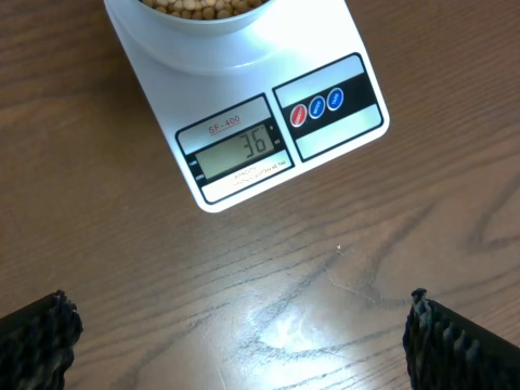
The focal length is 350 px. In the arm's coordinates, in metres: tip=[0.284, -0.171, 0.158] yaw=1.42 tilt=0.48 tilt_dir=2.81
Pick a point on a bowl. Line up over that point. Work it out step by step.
Bowl: pixel (218, 26)
Spot straight below the gripper: (222, 245)
Error right in the image ≈ -0.005 m
Error up in the image ≈ 0.123 m
Image right, in the arm's axes = (cos(yaw), sin(yaw)) = (cos(1.42), sin(1.42)) = (0.150, 0.989)
Image up, in the arm's axes = (-sin(yaw), cos(yaw)) = (-0.989, 0.150)
Move = error right · image right + error up · image up = -0.005 · (0.150, 0.989) + 0.123 · (-0.989, 0.150) = (-0.122, 0.014) m
New position = tip + move = (0.284, -0.171) + (-0.122, 0.014) = (0.162, -0.157) m
Distance to move = √((-0.122)² + 0.014²) = 0.123 m
Lined up to begin with (within 0.02 m)? 0.123 ≥ 0.02, so no
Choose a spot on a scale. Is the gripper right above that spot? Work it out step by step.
Scale: pixel (264, 92)
Spot straight below the gripper: (222, 245)
Error right in the image ≈ 0.027 m
Error up in the image ≈ 0.106 m
Image right, in the arm's axes = (cos(yaw), sin(yaw)) = (cos(1.42), sin(1.42)) = (0.150, 0.989)
Image up, in the arm's axes = (-sin(yaw), cos(yaw)) = (-0.989, 0.150)
Move = error right · image right + error up · image up = 0.027 · (0.150, 0.989) + 0.106 · (-0.989, 0.150) = (-0.101, 0.043) m
New position = tip + move = (0.284, -0.171) + (-0.101, 0.043) = (0.183, -0.128) m
Distance to move = √((-0.101)² + 0.043²) = 0.110 m
Lined up (within 0.02 m)? 0.110 ≥ 0.02, so no
